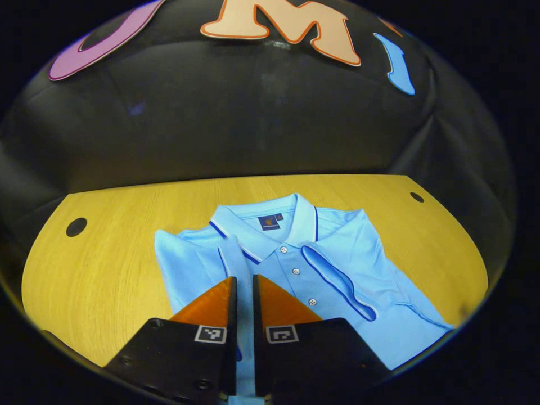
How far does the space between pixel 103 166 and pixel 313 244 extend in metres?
0.403

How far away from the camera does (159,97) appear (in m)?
0.198

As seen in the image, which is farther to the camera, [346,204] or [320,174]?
[320,174]

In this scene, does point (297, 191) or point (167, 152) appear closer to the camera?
point (167, 152)

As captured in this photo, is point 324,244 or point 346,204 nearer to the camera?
point 324,244

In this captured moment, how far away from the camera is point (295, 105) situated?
0.279 metres

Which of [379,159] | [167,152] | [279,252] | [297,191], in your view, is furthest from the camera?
[379,159]

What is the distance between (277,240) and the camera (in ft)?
0.740

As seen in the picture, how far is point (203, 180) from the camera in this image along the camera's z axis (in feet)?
1.112

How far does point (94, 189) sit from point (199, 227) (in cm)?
29.7

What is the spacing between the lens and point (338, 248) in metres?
0.221

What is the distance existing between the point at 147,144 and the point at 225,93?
0.550 feet

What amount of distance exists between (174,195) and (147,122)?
15.9 centimetres

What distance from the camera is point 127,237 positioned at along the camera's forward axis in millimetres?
195

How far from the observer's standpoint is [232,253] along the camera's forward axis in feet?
0.637

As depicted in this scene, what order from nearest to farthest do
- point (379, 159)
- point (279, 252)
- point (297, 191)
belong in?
point (279, 252) → point (297, 191) → point (379, 159)

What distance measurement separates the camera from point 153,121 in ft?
0.730

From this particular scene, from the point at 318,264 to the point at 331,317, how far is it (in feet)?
0.243

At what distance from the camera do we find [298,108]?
28.5 cm

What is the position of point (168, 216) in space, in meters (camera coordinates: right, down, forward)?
(-0.157, 0.025, 0.247)

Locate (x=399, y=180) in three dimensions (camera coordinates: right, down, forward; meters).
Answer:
(0.426, -0.083, 0.471)

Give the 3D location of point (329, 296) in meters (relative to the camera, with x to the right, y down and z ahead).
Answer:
(0.067, 0.112, 0.161)

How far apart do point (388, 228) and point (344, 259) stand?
14.1 centimetres
